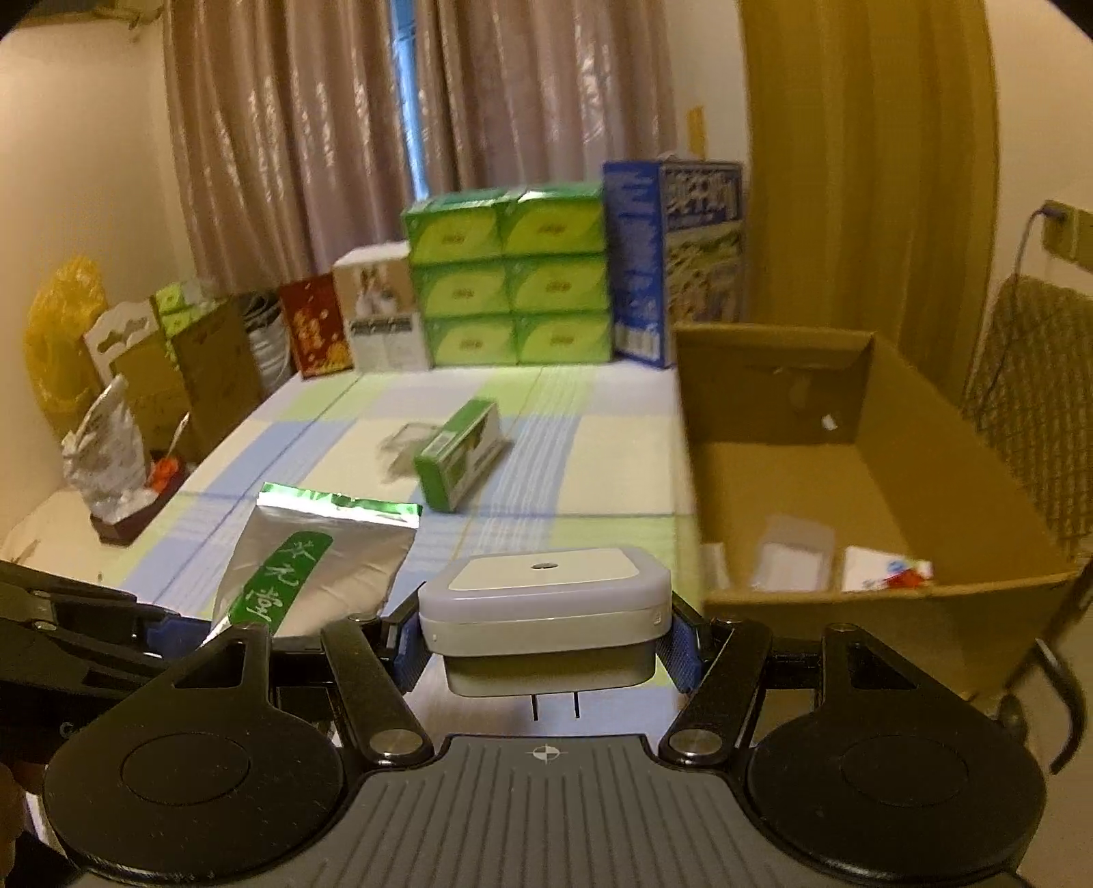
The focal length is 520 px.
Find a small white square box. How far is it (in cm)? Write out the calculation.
Pixel: (559, 621)
Edge pixels: (422, 630), (670, 613)
Apparent size = sqrt((670 - 422)^2 + (630 - 613)^2) = 249 px
Actual size: about 5.4 cm
Depth = focal length * actual size / apparent size = 520 * 5.4 / 249 = 11.3 cm
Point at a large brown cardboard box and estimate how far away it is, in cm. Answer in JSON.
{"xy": [821, 427], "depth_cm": 46.9}
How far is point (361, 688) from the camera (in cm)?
6.9
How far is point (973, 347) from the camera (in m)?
0.691
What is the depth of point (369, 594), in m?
0.190
